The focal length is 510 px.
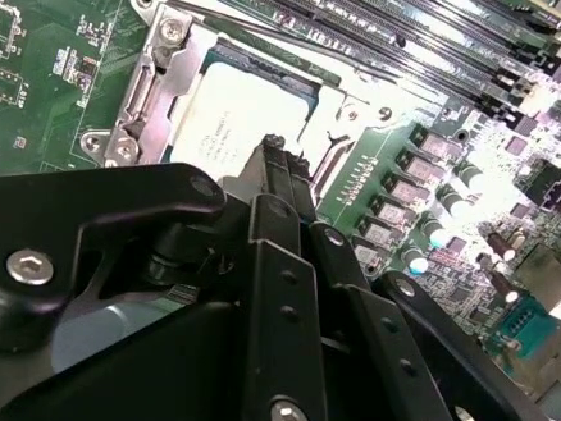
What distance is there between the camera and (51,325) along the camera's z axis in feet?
0.23

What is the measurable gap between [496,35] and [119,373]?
0.17 metres

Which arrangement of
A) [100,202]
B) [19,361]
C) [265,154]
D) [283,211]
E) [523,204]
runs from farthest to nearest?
1. [523,204]
2. [265,154]
3. [283,211]
4. [100,202]
5. [19,361]

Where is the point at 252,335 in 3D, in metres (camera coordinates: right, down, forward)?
(-0.004, 0.018, 0.074)

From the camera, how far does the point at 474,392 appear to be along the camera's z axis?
0.10 metres

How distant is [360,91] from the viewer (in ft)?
0.61

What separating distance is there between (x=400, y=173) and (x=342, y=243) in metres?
0.09

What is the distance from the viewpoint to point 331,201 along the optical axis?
0.21 metres

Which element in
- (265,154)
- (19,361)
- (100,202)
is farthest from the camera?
(265,154)

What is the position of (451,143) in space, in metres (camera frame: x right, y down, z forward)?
(0.064, -0.025, 0.198)

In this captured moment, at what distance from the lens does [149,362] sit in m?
0.07

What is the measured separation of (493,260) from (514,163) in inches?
1.76

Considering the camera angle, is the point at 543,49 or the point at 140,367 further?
the point at 543,49

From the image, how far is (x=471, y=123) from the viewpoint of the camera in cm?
19.7

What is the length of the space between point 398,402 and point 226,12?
0.14m

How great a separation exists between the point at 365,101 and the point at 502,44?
50 mm

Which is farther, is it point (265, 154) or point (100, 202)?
point (265, 154)

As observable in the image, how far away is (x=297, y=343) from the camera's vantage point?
77 mm

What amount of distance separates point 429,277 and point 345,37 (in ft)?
0.36

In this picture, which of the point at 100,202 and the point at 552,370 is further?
the point at 552,370

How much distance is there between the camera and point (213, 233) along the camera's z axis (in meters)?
0.11

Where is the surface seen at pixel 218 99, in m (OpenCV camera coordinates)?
(-0.022, -0.039, 0.175)

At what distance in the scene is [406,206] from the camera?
208mm
